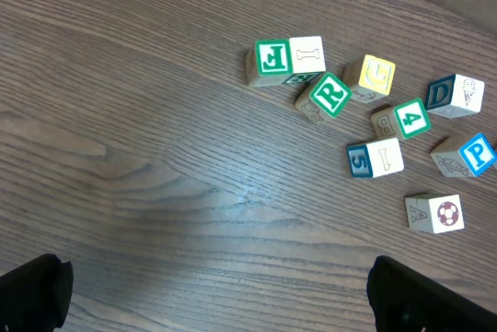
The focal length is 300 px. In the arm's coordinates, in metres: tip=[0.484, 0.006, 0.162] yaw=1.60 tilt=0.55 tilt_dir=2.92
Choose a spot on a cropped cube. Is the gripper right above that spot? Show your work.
Cropped cube: at (454, 92)
Spot straight below the gripper: (179, 219)
Offset right in the picture ≈ 0.244 m
Offset up in the picture ≈ 0.115 m
Picture right, in the arm's axes = (cos(yaw), sin(yaw)) = (cos(1.60), sin(1.60)) = (-0.029, 1.000)
Picture up, in the arm's axes = (-sin(yaw), cos(yaw)) = (-1.000, -0.029)
Move = offset right * picture right + offset up * picture up = 0.244 * (-0.029, 1.000) + 0.115 * (-1.000, -0.029) = (-0.122, 0.241) m
New position = tip + move = (0.484, 0.006) + (-0.122, 0.241) = (0.362, 0.247) m
Distance to move = sqrt((-0.122)^2 + 0.241^2) = 0.270 m
Lined up (within 0.02 m)? 0.270 >= 0.02, so no
